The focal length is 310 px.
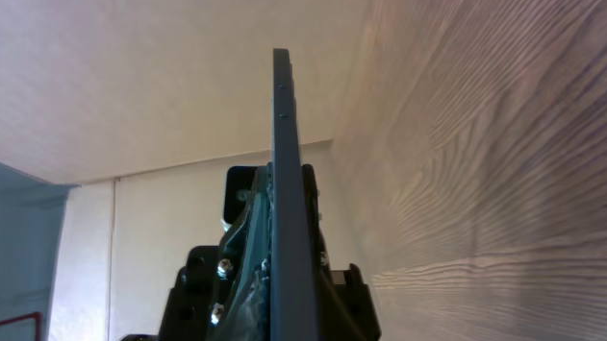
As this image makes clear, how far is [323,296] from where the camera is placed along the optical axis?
71 mm

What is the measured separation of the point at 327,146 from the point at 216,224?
0.399 meters

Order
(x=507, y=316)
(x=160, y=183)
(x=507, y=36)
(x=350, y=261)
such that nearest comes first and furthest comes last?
(x=507, y=36) < (x=507, y=316) < (x=350, y=261) < (x=160, y=183)

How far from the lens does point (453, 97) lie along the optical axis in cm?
32.1

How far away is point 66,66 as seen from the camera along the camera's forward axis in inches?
18.27

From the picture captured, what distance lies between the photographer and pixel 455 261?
39.0cm

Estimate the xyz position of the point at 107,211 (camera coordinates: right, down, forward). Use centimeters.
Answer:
(-58.4, 12.3, 91.9)

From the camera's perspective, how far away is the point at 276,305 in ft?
0.199

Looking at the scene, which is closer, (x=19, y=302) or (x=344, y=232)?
(x=344, y=232)

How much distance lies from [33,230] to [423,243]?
3837 millimetres

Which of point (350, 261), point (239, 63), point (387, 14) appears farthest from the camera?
point (350, 261)

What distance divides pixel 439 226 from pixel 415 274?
0.504 feet

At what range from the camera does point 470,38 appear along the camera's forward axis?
27.9 cm

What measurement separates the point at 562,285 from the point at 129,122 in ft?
2.334

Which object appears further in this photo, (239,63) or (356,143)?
(356,143)

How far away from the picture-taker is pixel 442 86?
335mm

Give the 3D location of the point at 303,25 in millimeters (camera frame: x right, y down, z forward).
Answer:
(0, -226, 484)

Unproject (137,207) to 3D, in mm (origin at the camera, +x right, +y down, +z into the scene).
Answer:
(-497, 109, 925)

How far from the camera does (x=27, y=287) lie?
111.66 inches

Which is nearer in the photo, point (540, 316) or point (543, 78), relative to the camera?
point (543, 78)

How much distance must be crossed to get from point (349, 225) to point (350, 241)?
4.5cm

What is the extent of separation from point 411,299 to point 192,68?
1.833 ft

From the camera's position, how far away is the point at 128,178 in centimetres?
95.3
